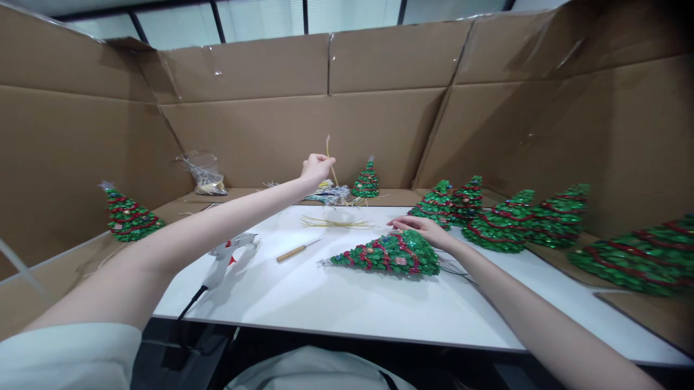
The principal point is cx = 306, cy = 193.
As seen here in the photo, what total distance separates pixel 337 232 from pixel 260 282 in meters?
0.225

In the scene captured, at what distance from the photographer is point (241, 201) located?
0.223 metres

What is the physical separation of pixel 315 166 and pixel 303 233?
0.246 meters

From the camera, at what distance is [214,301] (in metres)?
0.278

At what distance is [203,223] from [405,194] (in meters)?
0.663

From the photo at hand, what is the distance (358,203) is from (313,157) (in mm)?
309

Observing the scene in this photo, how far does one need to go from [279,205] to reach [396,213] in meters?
0.421

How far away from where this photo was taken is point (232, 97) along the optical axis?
1.875 feet

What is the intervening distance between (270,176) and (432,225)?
1.930 feet

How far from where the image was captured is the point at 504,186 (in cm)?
63.1

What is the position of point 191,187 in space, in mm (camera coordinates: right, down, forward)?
(-508, -37, 752)

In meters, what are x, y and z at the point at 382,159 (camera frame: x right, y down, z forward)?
(0.288, -0.171, 0.636)

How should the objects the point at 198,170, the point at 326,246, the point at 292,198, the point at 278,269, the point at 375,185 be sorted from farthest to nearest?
the point at 198,170 → the point at 375,185 → the point at 326,246 → the point at 278,269 → the point at 292,198

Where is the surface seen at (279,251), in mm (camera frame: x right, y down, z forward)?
(-59, 171, 378)

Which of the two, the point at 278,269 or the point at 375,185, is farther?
the point at 375,185

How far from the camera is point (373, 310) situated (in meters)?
0.255

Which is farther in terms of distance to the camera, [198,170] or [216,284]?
[198,170]

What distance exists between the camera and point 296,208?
0.576 meters

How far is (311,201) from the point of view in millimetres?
600

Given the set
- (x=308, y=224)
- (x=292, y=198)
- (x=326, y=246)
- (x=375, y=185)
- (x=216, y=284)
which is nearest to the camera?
(x=292, y=198)

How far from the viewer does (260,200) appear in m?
0.234

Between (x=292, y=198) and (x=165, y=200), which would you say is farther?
(x=165, y=200)

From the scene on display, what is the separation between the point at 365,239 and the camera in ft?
1.336
